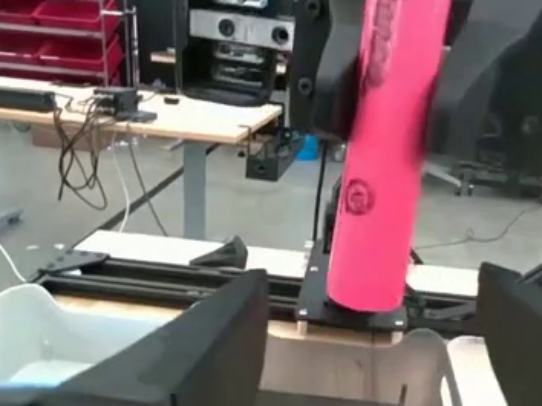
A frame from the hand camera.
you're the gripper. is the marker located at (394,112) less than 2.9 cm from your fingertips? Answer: no
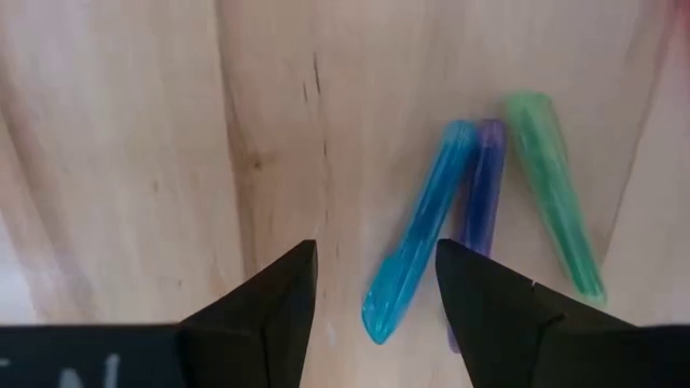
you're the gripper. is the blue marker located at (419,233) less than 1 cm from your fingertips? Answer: no
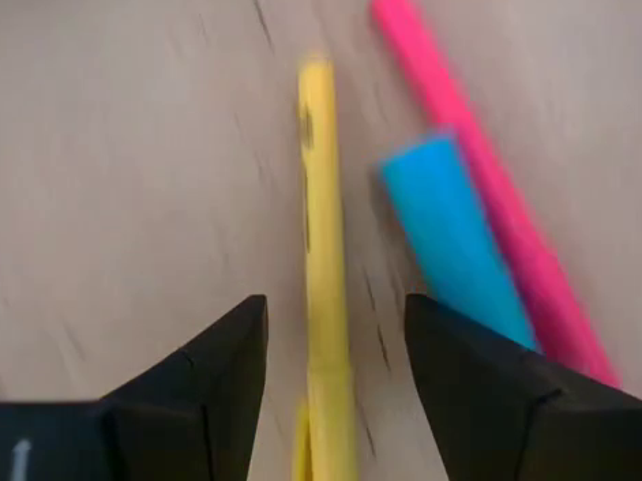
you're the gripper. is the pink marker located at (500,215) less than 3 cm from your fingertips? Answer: no
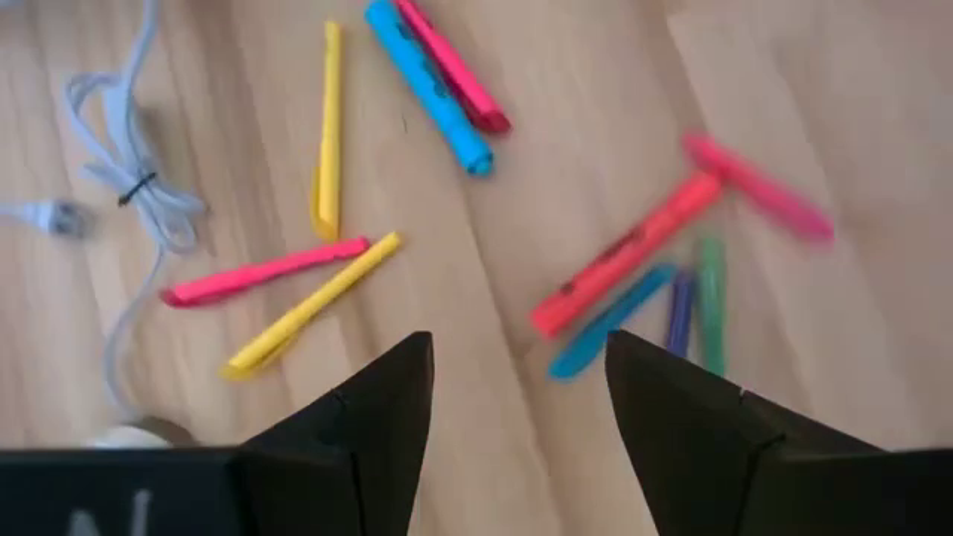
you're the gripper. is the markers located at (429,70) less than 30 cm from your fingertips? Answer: yes
